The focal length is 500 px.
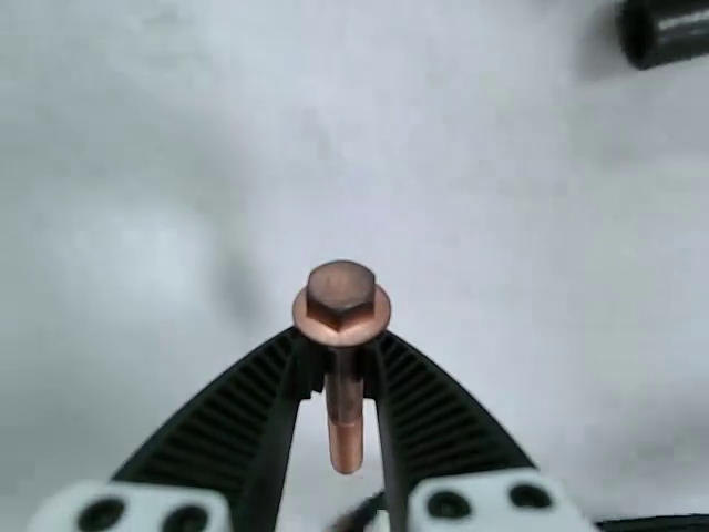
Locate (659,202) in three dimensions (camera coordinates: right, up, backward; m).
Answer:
(0.097, 0.020, -0.159)

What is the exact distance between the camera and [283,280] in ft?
0.57

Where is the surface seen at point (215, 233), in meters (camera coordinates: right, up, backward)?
(-0.045, 0.010, -0.162)

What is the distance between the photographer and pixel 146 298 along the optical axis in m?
0.17

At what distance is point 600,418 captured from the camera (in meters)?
0.22

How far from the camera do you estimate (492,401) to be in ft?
0.69

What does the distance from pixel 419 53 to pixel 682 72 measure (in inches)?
2.87

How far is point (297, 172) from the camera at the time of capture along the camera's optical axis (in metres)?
0.15

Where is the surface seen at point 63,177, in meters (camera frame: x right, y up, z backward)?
(-0.087, 0.026, -0.150)

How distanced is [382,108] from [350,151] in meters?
0.01

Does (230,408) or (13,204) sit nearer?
(230,408)

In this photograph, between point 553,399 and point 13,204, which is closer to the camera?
point 13,204

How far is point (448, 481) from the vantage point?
0.08 m

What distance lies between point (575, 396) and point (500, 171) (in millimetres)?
112

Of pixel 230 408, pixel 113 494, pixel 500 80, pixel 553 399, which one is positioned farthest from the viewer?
pixel 553 399

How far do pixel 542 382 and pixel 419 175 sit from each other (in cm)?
10.8

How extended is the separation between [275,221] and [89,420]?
127 millimetres

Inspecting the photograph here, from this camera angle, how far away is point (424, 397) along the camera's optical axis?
10.2 centimetres

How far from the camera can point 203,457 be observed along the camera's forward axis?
0.285ft

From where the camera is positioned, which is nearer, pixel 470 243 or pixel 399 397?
pixel 399 397

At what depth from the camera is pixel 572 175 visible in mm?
153

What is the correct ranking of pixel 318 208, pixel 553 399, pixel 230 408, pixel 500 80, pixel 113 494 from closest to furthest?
pixel 113 494, pixel 230 408, pixel 500 80, pixel 318 208, pixel 553 399

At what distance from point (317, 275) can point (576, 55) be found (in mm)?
92
